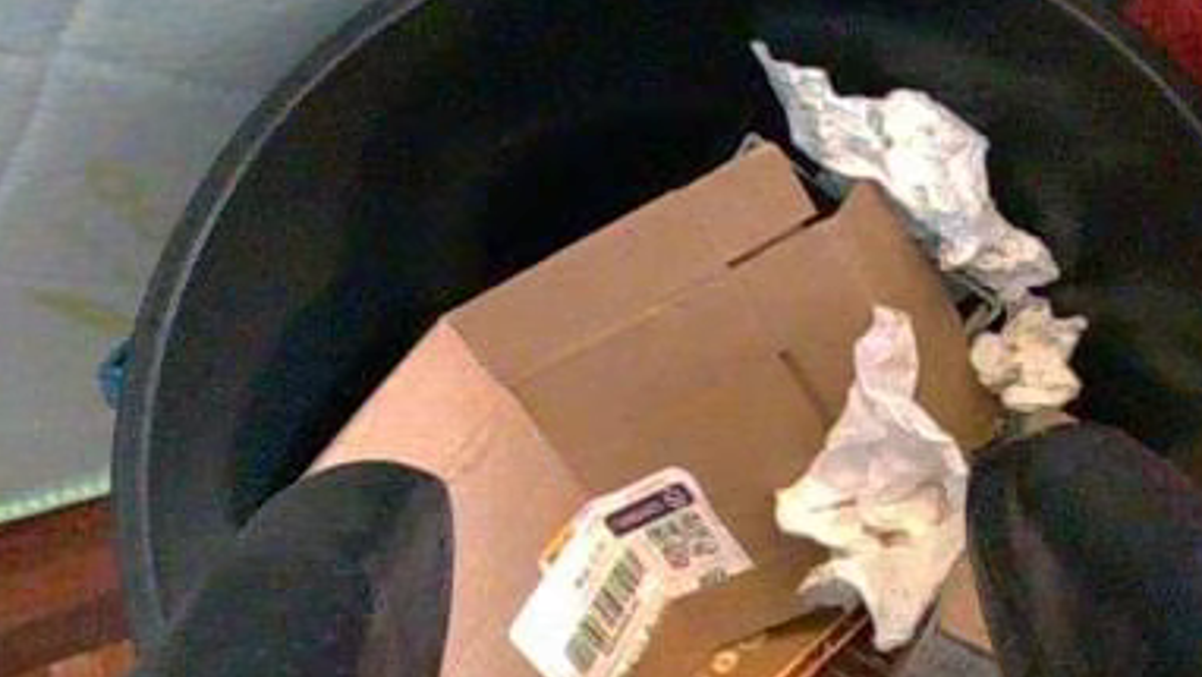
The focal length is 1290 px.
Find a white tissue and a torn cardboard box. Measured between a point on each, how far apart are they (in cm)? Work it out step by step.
White tissue: at (901, 140), depth: about 41.9 cm
Torn cardboard box: at (684, 341), depth: about 43.7 cm
Difference across the image: about 9.6 cm
Depth difference = 43.7 - 41.9 = 1.8 cm
Straight-line distance = sqrt(difference across the image^2 + depth difference^2) = sqrt(9.6^2 + 1.8^2) = 9.8 cm
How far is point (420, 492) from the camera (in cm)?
9.3
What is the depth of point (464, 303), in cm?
45.9
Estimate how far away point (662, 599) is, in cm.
49.5
